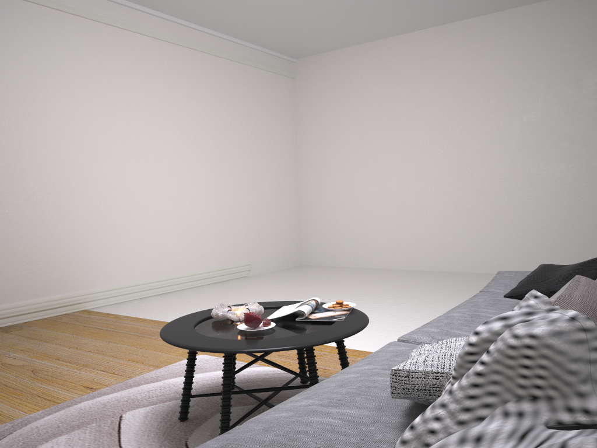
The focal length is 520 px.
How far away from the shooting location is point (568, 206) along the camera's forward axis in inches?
236

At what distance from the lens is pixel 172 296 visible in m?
5.77

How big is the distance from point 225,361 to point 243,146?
5.31 metres

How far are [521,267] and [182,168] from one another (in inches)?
169

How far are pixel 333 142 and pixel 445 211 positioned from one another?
6.63ft

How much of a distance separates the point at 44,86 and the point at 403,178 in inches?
175

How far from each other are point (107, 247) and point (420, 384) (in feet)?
15.9

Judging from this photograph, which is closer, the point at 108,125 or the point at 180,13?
the point at 108,125

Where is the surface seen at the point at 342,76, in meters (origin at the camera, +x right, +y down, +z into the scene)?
(0.34, -2.18, 7.58)

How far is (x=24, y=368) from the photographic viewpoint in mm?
3273

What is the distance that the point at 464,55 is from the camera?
6.55 meters

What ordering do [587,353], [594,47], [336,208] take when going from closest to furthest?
[587,353] < [594,47] < [336,208]

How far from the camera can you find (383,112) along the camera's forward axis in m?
7.24

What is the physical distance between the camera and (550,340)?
1.85 ft

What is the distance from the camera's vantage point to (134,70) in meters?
5.65

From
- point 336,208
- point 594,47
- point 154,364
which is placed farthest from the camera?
point 336,208

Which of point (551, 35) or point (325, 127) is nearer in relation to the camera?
point (551, 35)

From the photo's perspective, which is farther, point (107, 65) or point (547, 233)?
point (547, 233)

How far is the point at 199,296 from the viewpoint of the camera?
5735 mm

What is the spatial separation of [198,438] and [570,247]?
518cm

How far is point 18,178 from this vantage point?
4.63 metres

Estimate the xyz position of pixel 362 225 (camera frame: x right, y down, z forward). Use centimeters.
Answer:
(64, 1, 753)

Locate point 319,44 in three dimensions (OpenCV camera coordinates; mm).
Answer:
(-1, -2547, 7291)
